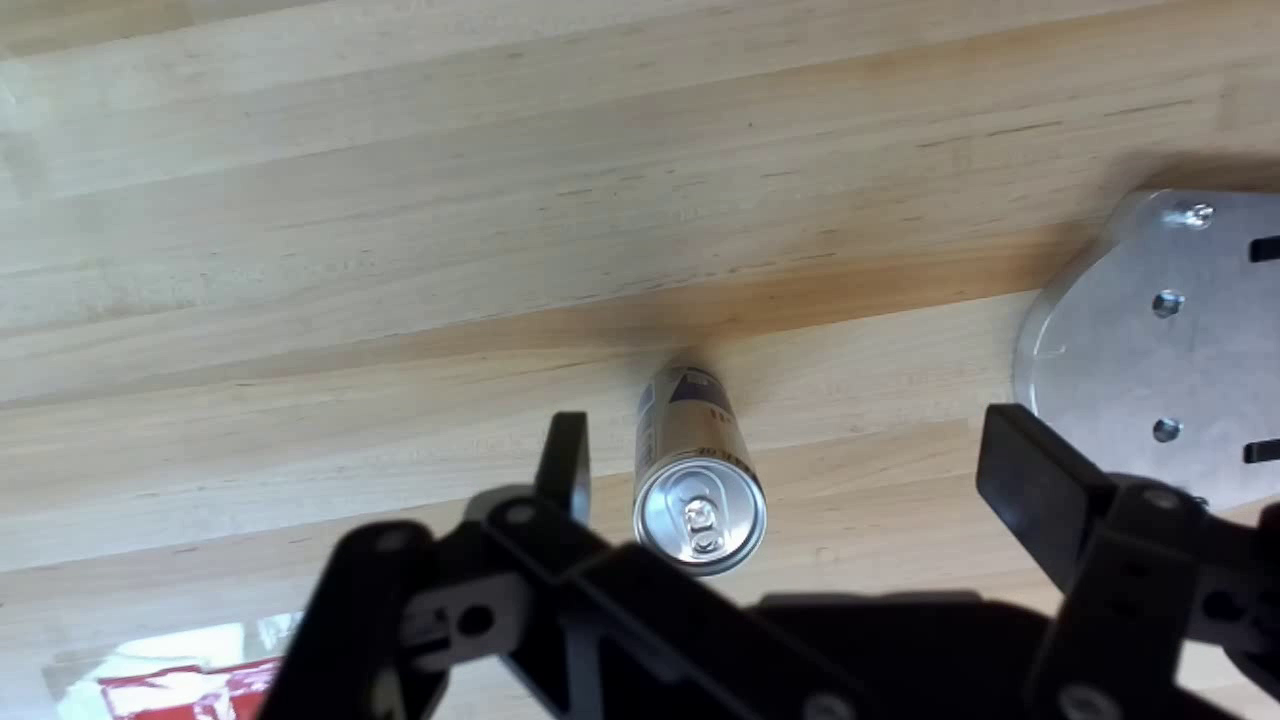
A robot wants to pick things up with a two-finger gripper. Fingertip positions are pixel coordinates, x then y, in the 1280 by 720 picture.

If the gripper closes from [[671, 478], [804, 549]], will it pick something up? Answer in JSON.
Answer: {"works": false, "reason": "finger_hits_object"}

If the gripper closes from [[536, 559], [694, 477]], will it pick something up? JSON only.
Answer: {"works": false, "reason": "finger_hits_object"}

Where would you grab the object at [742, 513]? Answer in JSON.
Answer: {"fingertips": [[610, 491], [778, 458]]}

